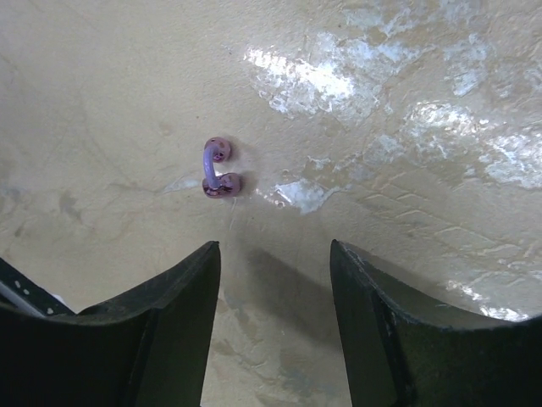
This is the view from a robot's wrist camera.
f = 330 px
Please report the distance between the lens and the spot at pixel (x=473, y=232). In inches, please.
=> The spot at pixel (x=473, y=232) sits about 5.1in away.
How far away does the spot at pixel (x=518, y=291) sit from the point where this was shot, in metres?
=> I'd say 0.127m.
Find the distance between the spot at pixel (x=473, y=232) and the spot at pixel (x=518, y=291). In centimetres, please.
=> approx 2.7cm
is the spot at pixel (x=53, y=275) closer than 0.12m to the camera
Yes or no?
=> no
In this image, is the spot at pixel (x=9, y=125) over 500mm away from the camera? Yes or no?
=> no
